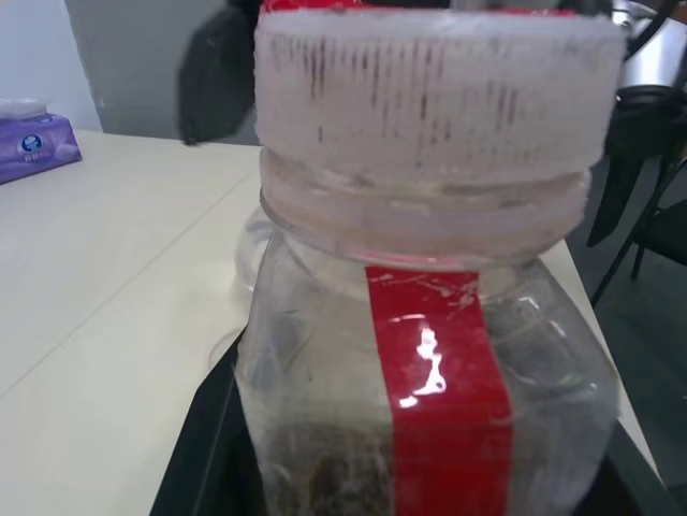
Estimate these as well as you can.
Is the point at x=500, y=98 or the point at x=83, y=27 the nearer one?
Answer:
the point at x=500, y=98
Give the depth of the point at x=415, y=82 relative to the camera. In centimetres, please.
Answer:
approximately 6.1 cm
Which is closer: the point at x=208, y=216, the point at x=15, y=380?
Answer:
the point at x=15, y=380
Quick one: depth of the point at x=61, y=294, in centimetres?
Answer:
approximately 37.0 cm
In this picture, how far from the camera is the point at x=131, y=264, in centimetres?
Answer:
approximately 40.8 cm
